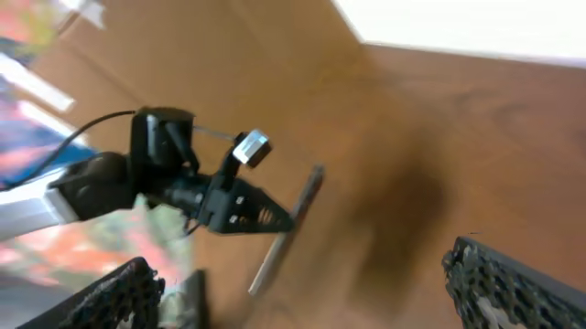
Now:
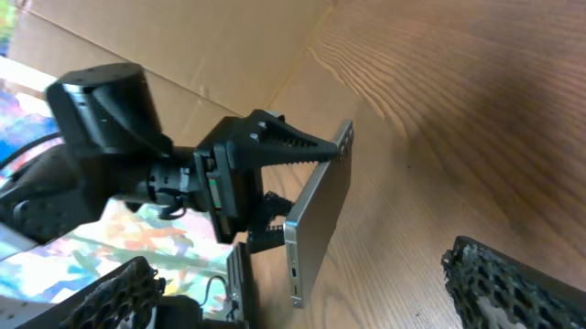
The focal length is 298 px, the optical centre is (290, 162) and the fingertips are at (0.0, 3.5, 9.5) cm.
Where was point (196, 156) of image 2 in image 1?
[212, 181]
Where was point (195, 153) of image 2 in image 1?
[213, 178]
